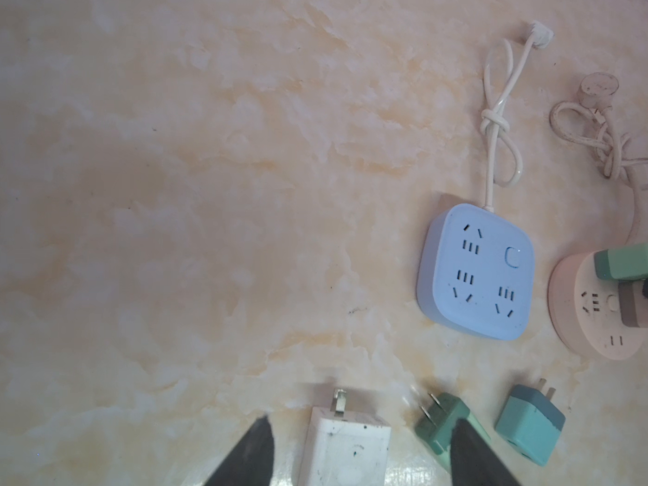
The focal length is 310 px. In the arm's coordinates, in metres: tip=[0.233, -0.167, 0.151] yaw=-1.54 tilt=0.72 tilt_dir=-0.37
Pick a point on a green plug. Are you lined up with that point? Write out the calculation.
Green plug: at (641, 260)
Where the gripper would land if lowered straight down: (290, 372)
Error right in the picture ~ 0.294 m
Error up in the picture ~ 0.081 m
Picture right, in the arm's axes = (cos(yaw), sin(yaw)) = (cos(-1.54), sin(-1.54)) = (0.031, -1.000)
Picture up, in the arm's axes = (-sin(yaw), cos(yaw)) = (1.000, 0.031)
Move = error right * picture right + error up * picture up = 0.294 * (0.031, -1.000) + 0.081 * (1.000, 0.031) = (0.090, -0.291) m
Goal = tip + move = (0.233, -0.167) + (0.090, -0.291) = (0.323, -0.458) m
Length of the move = sqrt(0.090**2 + (-0.291)**2) = 0.305 m
Lined up (within 0.02 m)? 0.305 >= 0.02, so no
